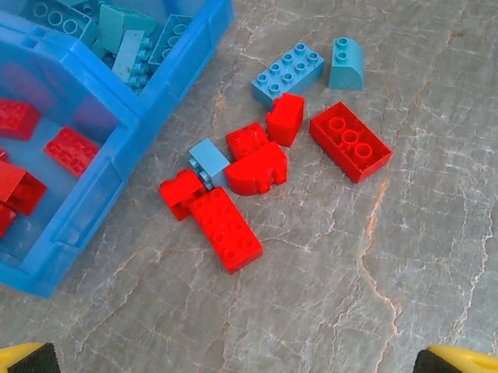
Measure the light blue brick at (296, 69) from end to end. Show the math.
True span ≈ 6.9 cm
Edges: (258, 101), (318, 53)
Span in pixels = √((318 − 258)² + (101 − 53)²) = 77 px
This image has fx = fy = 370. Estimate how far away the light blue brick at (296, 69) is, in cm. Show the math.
Depth = focal length × true span / span in pixels = 370 × 6.9 / 77 = 33.2 cm
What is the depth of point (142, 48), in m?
0.351
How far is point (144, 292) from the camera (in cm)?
29.5
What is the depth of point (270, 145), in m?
0.294
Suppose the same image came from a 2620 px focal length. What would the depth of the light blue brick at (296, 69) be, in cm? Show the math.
Depth = focal length × true span / span in pixels = 2620 × 6.9 / 77 = 234.8 cm
